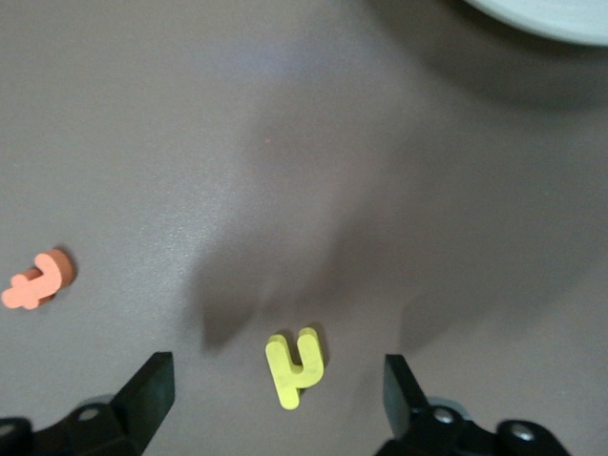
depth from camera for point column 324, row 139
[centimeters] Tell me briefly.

I'd say 15.3 cm.

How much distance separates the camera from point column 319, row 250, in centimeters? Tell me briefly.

The depth is 16.0 cm.

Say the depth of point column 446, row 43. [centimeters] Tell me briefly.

14.4 cm or so.

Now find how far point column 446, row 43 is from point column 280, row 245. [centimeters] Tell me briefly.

Around 10.5 cm, point to point.

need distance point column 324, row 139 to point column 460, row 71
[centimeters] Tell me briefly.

Just about 6.0 cm.

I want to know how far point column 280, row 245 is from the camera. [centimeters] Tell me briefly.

16.0 cm, roughly.

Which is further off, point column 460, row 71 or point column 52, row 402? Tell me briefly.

Farther: point column 52, row 402

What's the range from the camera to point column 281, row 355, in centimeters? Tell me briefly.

It's about 16.1 cm away.

